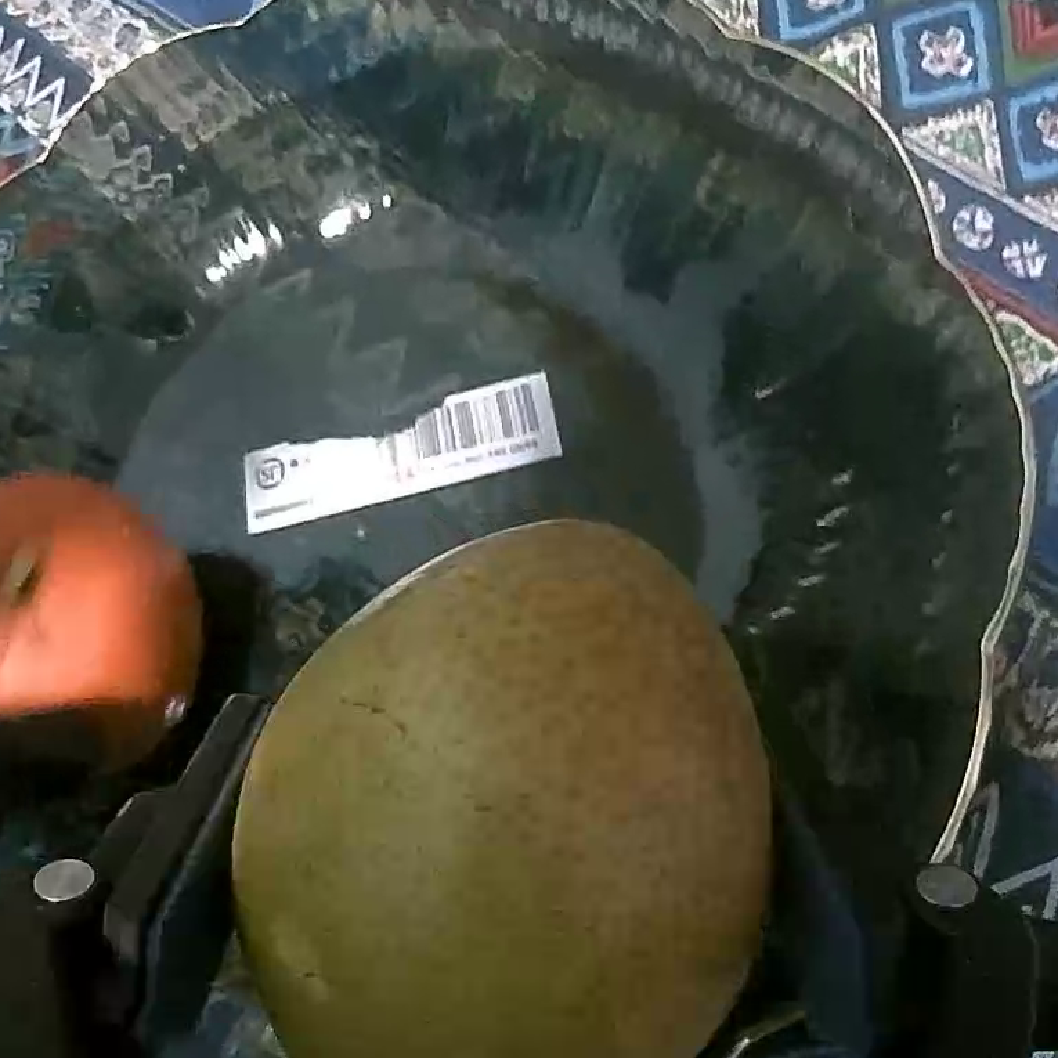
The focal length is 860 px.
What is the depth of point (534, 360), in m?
0.183
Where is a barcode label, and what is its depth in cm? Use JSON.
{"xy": [404, 446], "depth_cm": 18.5}
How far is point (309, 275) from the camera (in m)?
0.200
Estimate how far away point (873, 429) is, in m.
0.130
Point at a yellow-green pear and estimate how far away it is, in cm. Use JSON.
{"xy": [501, 854], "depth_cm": 6.8}
